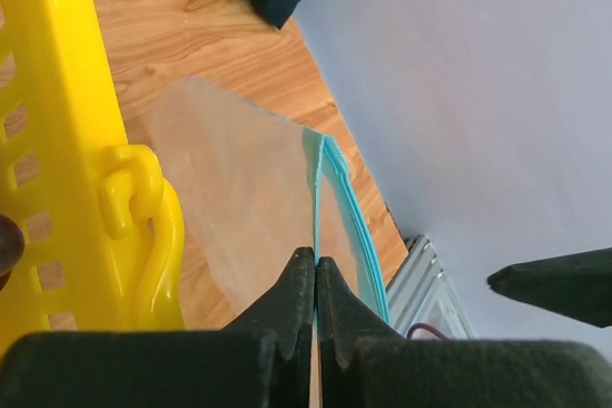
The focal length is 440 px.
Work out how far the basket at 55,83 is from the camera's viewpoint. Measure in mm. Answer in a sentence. Its depth is about 115 mm.
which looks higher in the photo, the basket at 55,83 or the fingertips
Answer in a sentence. In the photo, the basket at 55,83 appears higher than the fingertips.
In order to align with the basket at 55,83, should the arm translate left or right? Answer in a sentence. I'm going with left.
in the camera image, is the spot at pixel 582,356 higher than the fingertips No.
